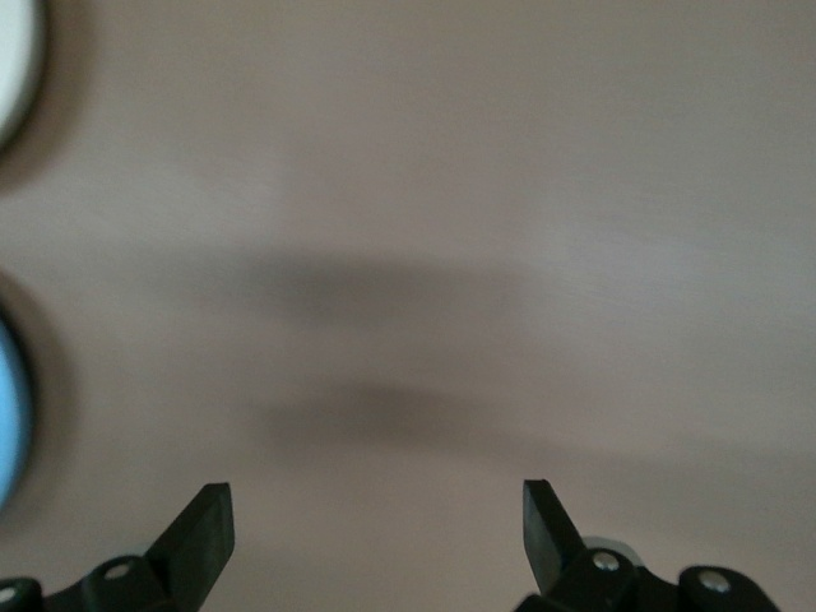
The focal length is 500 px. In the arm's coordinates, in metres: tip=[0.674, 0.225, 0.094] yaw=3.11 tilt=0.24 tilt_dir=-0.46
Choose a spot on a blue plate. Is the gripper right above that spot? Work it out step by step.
Blue plate: at (15, 383)
Spot straight below the gripper: (430, 416)
Offset right in the picture ≈ -0.255 m
Offset up in the picture ≈ 0.015 m
Picture right, in the arm's axes = (cos(yaw), sin(yaw)) = (cos(3.11), sin(3.11)) = (-1.000, 0.032)
Picture up, in the arm's axes = (-sin(yaw), cos(yaw)) = (-0.032, -1.000)
Move = offset right × picture right + offset up × picture up = -0.255 × (-1.000, 0.032) + 0.015 × (-0.032, -1.000) = (0.255, -0.023) m
Goal = tip + move = (0.674, 0.225) + (0.255, -0.023) = (0.929, 0.202) m
Length of the move = √(0.255² + (-0.023)²) = 0.256 m
Lined up (within 0.02 m)? 0.256 ≥ 0.02, so no
